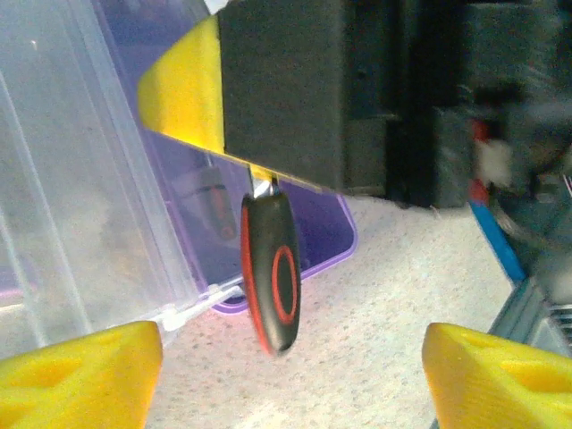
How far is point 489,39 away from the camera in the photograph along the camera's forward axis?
2.83 inches

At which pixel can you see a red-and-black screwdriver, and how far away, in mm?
[273,277], 121 mm

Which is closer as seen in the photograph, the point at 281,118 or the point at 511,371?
the point at 511,371

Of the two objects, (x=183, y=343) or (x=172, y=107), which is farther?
(x=183, y=343)

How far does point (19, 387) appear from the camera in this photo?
0.061 meters

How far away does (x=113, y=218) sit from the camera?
276mm

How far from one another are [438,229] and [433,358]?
1.513ft

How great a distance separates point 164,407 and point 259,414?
81mm

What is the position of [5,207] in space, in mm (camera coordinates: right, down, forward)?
(-196, -4, 241)

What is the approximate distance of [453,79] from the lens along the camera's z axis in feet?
0.254

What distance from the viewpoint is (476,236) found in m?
0.560

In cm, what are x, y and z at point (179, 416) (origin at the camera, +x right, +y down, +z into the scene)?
(-8.1, 15.3, 26.0)

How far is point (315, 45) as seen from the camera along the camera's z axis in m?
0.087

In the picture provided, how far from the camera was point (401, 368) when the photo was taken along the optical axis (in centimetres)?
39.3

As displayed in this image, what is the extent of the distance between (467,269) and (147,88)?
53.3cm

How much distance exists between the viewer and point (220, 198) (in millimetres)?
331

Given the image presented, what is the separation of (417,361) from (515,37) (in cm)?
41.2

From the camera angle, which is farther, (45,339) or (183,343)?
(183,343)
